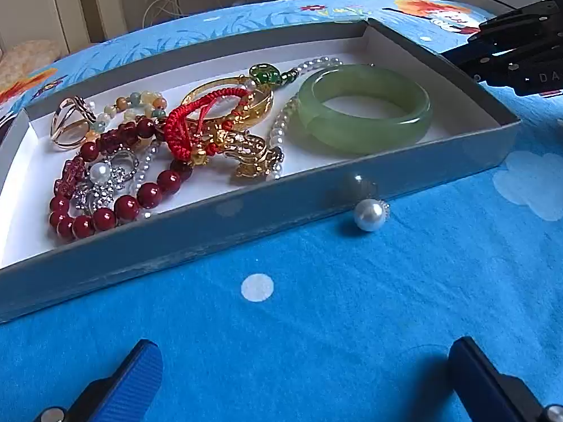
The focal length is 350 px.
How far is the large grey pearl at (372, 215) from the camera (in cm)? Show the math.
Real span ≈ 1.4 cm
Edge pixels: (353, 215), (388, 215)
Span in the image = 388 - 353 = 35 px
Depth = focal length × real span / span in the image = 350 × 1.4 / 35 = 14.0 cm
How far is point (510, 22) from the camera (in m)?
0.192
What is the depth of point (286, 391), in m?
0.108
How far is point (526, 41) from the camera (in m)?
0.192
